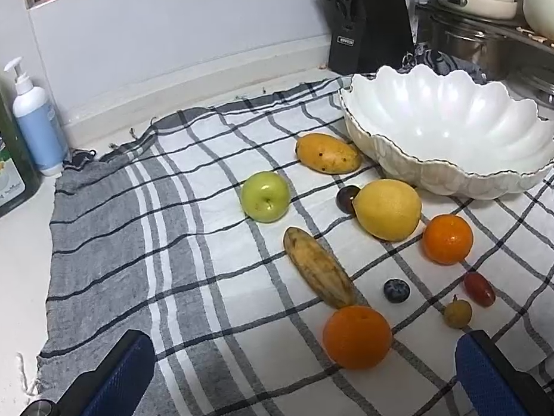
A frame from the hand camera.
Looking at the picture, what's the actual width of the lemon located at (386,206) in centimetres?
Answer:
6.1 cm.
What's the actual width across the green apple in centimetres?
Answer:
4.7 cm.
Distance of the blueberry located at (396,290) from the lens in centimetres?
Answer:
28.5 cm.
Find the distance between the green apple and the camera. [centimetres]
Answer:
34.1 cm.
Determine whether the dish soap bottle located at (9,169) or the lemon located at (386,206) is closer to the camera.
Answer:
The lemon.
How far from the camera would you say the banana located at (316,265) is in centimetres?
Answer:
29.1 cm.
